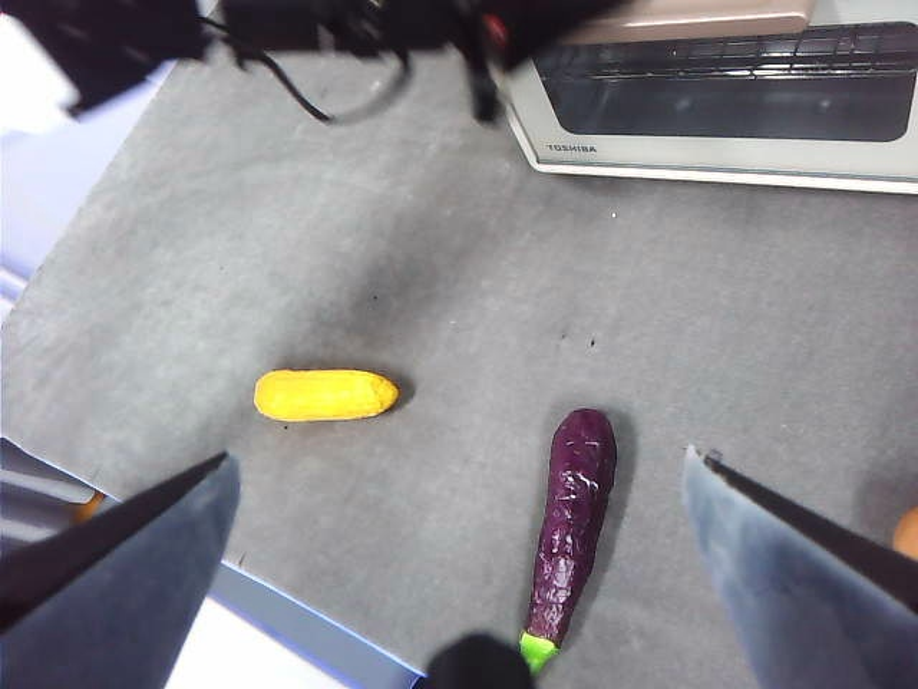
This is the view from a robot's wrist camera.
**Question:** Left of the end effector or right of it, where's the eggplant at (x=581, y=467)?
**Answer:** The answer is right.

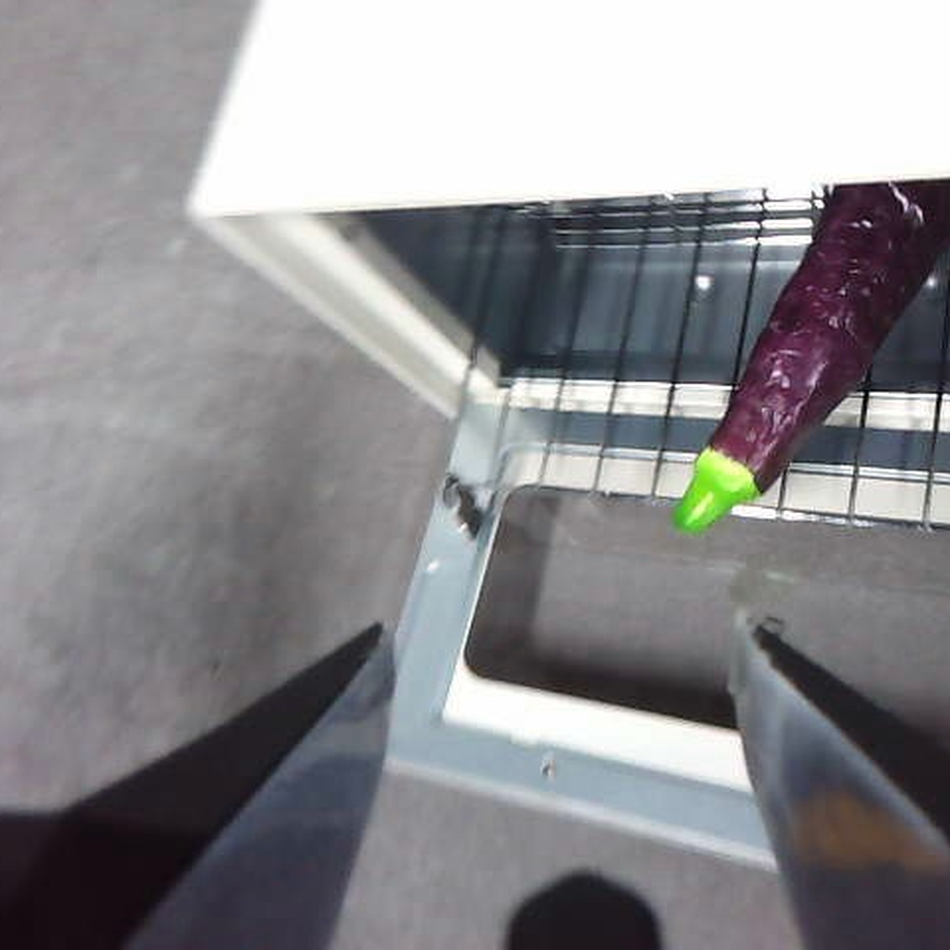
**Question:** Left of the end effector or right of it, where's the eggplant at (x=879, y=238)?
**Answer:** The answer is right.

